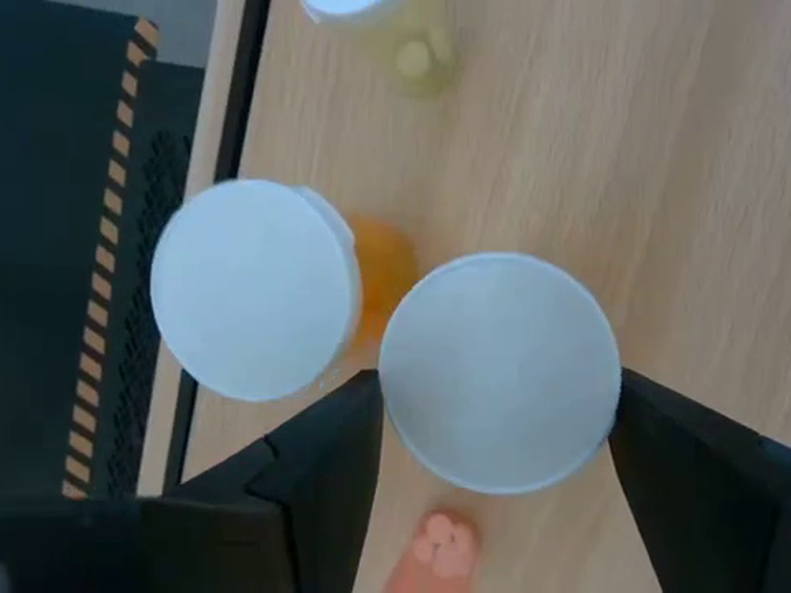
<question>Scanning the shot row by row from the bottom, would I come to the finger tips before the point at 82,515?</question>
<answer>no</answer>
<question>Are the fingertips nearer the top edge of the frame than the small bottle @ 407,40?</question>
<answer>no</answer>
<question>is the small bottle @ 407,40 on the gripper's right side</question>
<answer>no</answer>
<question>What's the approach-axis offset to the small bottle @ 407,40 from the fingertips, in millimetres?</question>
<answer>70</answer>
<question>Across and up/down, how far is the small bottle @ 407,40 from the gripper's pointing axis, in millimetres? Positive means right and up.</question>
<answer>[-21, 73]</answer>
